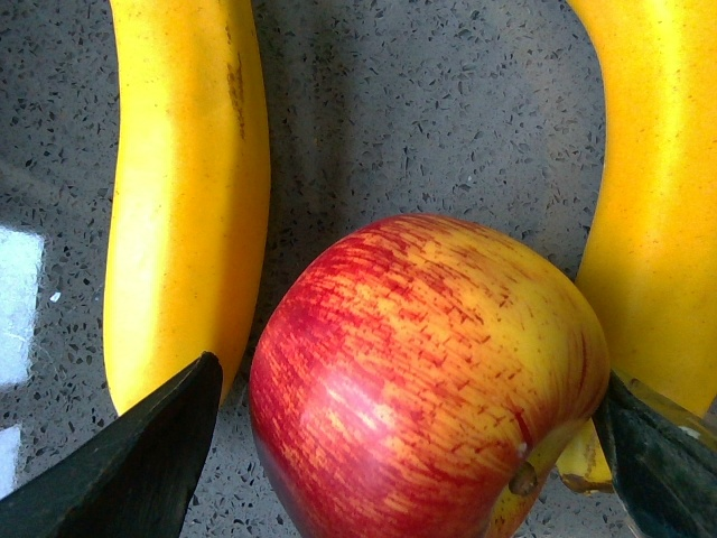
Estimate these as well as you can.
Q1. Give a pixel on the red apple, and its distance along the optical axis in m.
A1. (426, 371), 0.07 m

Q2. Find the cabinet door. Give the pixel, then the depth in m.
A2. No cabinet door in view.

